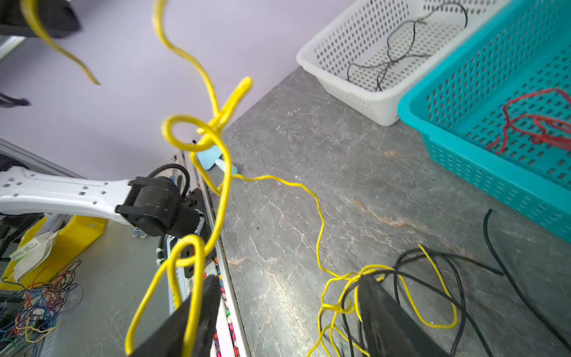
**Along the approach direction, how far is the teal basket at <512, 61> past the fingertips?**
Approximately 259 millimetres

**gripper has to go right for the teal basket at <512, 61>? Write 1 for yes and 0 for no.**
1

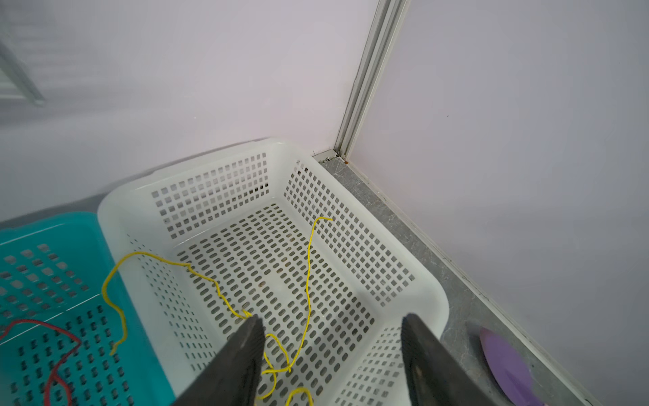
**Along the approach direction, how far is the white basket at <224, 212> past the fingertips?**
Approximately 264 millimetres

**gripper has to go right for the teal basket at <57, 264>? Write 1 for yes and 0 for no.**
0

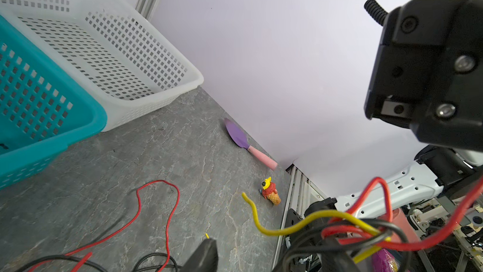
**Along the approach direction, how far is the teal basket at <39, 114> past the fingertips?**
Approximately 179 millimetres

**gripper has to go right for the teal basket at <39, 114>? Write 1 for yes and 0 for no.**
0

